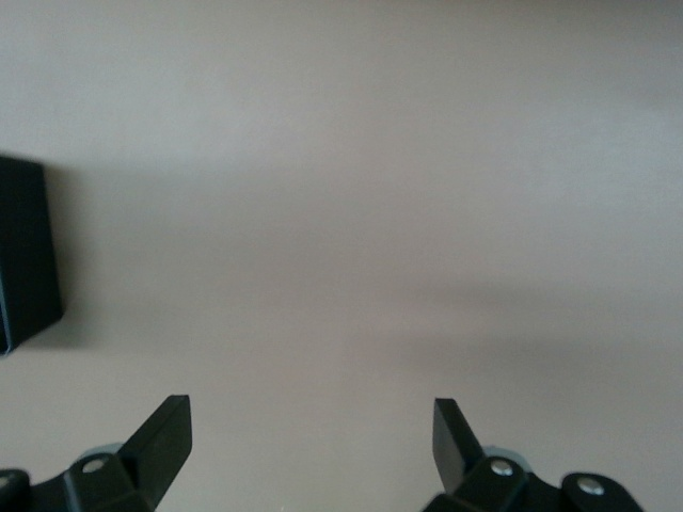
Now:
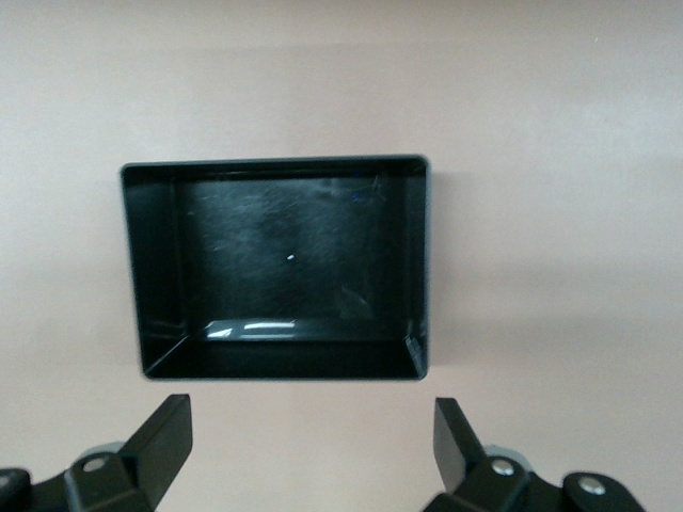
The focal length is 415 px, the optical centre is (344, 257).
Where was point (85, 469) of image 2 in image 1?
on the gripper
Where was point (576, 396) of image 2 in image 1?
[615, 385]
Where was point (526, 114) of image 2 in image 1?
[599, 112]
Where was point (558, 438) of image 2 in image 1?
[594, 424]
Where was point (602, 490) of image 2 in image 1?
on the gripper
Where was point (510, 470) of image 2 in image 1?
on the gripper
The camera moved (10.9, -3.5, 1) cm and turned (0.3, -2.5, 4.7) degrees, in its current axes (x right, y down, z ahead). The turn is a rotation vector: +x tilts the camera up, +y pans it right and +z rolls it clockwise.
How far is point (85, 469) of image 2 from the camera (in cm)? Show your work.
Same point in image 1: it moves with the camera, so can't triangulate
Depth ≈ 10.3 cm
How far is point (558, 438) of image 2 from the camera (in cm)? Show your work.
Same point in image 1: (594, 424)
Lens distortion: small
With the camera's turn undone = (594, 424) rotated by (-0.3, 2.5, -4.7) degrees = (633, 409)
Disparity in x = 633 - 558 = 75 px
Pixels from centre = 633 - 344 = 289 px
Depth = (focal length · move right - pixels from centre · move ahead) / disparity = (415 · 10.9 - 289 · 1) / 75 = (4523.5 - 289) / 75 = 4234.5 / 75 = 56.5 cm
